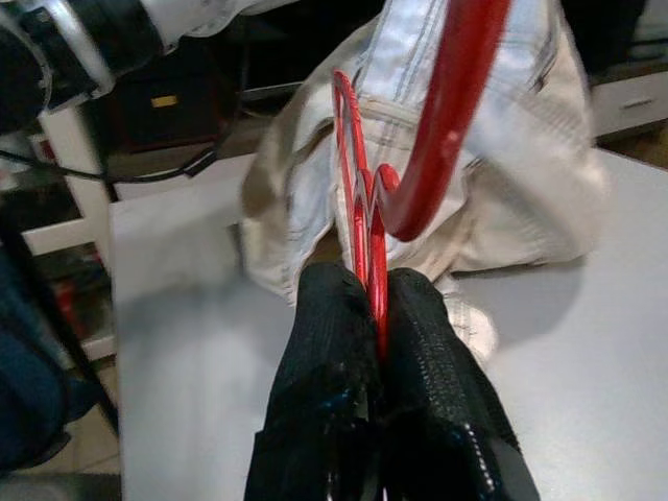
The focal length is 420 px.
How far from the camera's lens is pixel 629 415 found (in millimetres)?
264

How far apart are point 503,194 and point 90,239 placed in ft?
3.199

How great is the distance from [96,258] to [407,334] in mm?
1162

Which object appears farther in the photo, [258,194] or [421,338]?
[258,194]

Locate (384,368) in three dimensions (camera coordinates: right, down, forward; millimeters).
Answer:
(8, 20, 70)

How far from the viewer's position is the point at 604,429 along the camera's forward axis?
0.841 feet

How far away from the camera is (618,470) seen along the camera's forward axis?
236 millimetres

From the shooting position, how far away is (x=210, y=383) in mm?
298

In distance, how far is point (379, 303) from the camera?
78 mm

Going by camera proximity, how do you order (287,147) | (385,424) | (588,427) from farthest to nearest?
(287,147), (588,427), (385,424)

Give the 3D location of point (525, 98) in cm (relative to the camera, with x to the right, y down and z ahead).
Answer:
(12.6, -9.9, 27.9)

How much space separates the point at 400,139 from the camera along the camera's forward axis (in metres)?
0.279

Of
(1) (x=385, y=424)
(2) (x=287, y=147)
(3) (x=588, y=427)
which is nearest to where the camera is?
(1) (x=385, y=424)

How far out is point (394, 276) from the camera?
0.276 ft

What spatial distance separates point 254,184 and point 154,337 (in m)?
0.157

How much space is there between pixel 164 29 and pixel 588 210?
332 millimetres

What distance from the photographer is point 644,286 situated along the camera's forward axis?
36.1 centimetres

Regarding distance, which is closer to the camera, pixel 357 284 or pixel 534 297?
pixel 357 284

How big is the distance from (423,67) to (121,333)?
30.4 cm

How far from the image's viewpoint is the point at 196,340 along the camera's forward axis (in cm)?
33.4

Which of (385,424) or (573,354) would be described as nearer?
(385,424)

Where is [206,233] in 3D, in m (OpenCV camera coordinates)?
(-0.142, -0.017, 0.471)

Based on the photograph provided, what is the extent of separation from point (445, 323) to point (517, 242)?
0.313 m
